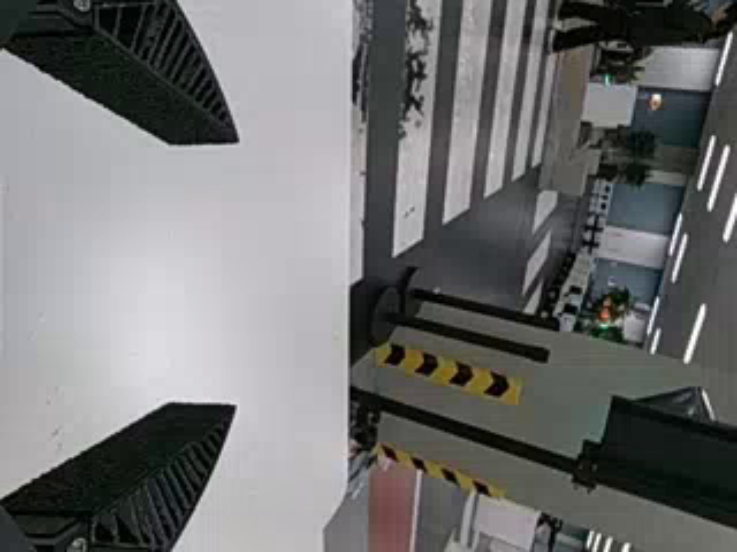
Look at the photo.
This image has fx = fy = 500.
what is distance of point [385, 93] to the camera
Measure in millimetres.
Estimated at 2215mm.
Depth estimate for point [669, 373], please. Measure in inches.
101.5in.
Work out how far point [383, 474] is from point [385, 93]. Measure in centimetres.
About 227.6cm.
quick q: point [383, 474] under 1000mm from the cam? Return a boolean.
false
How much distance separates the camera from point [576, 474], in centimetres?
Depth: 150.1cm.
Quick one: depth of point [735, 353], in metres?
Its depth is about 5.457m.
